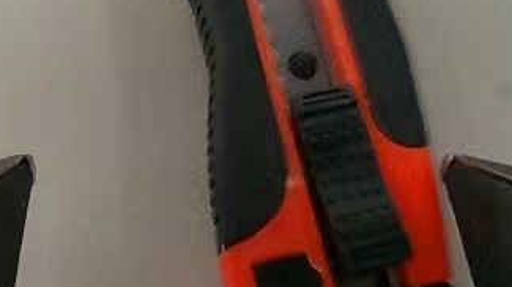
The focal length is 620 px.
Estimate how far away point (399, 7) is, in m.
0.123
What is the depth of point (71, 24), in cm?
12.2
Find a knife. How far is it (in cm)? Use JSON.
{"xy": [293, 82], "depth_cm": 10.8}
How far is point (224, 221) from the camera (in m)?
0.103
